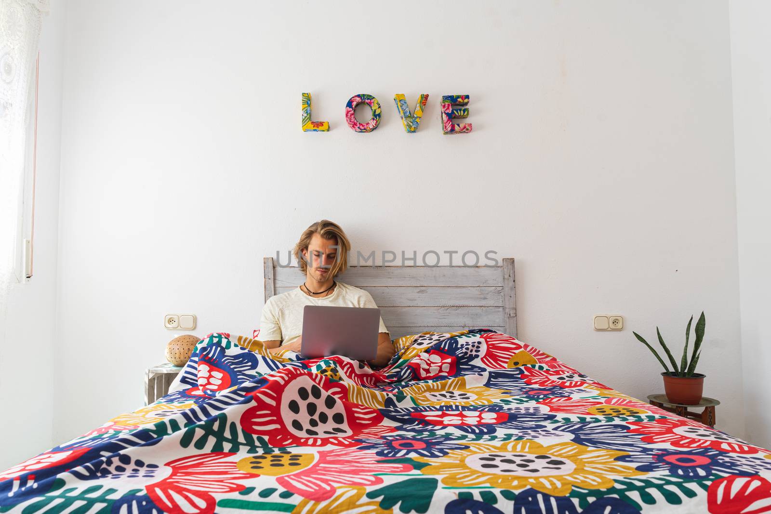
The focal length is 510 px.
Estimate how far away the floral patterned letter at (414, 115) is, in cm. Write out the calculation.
Endpoints: (404, 95), (405, 130)
Real size ≈ 18.2 cm
Apparent size = √((405 - 404)² + (130 - 95)²) = 35 px
Distance = focal length · real size / apparent size = 510 · 18.2 / 35 = 265.2 cm
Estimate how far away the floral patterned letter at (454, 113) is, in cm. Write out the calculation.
Endpoints: (456, 94), (456, 134)
Real size ≈ 20.5 cm
Apparent size = 134 - 94 = 40 px
Distance = focal length · real size / apparent size = 510 · 20.5 / 40 = 261.4 cm
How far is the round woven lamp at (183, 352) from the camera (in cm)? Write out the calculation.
Endpoints: (191, 334), (174, 365)
Real size ≈ 16.5 cm
Apparent size = √((191 - 174)² + (365 - 334)²) = 35 px
Distance = focal length · real size / apparent size = 510 · 16.5 / 35 = 240.4 cm
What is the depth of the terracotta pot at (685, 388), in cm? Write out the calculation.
Endpoints: (662, 376), (704, 376)
Real size ≈ 19.9 cm
Apparent size = 704 - 662 = 42 px
Distance = focal length · real size / apparent size = 510 · 19.9 / 42 = 241.6 cm
